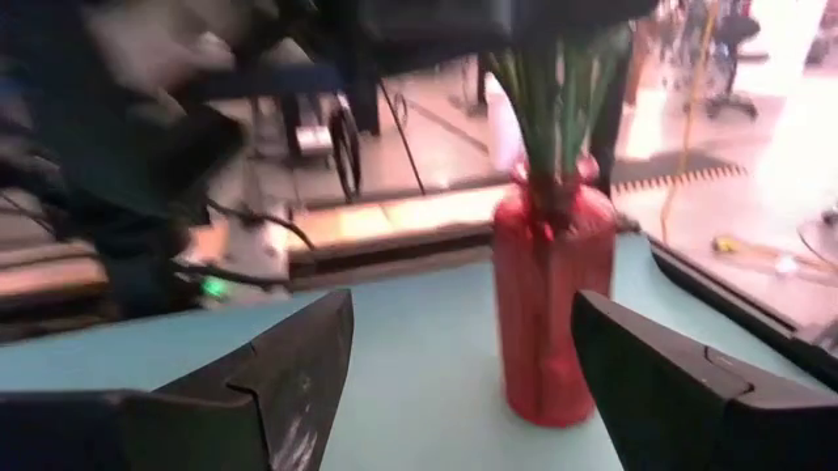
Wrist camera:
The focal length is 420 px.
Please find the distance between the red vase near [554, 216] and the gripper's fingertips. No need to be exact. Use a full sentence. The red vase is located 9 cm from the end effector's fingertips.
